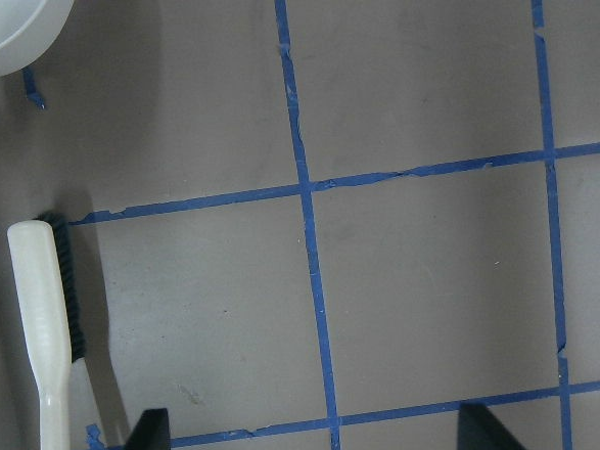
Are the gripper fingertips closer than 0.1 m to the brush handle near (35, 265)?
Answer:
No.
